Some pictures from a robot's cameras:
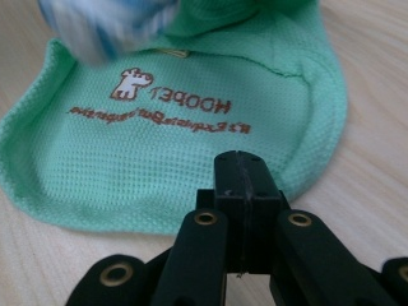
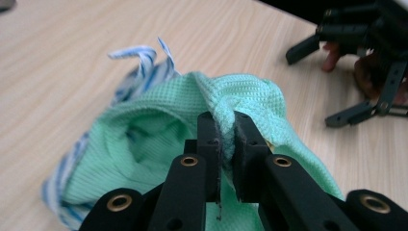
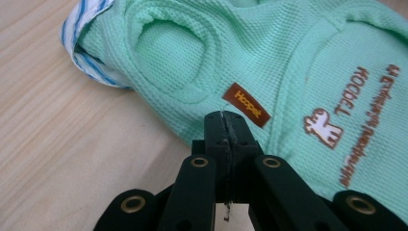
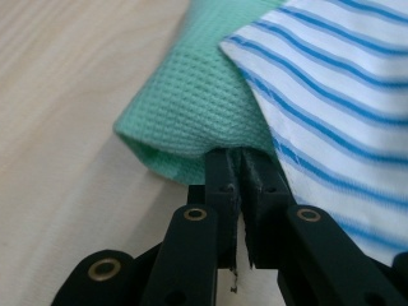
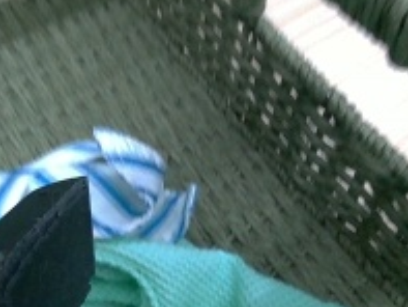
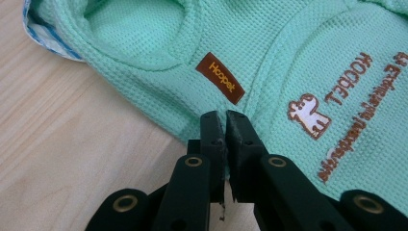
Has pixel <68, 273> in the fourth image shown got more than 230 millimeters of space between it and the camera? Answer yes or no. no
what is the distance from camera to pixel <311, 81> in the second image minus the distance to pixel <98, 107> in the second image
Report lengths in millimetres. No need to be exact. 73
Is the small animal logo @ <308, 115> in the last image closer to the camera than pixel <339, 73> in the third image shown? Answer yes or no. yes
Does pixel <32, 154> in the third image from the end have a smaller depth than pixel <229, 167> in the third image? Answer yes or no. no
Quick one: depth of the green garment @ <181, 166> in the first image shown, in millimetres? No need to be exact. 110
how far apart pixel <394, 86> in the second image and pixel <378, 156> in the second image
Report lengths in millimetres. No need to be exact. 74
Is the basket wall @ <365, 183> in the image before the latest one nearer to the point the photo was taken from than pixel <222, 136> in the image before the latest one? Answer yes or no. yes
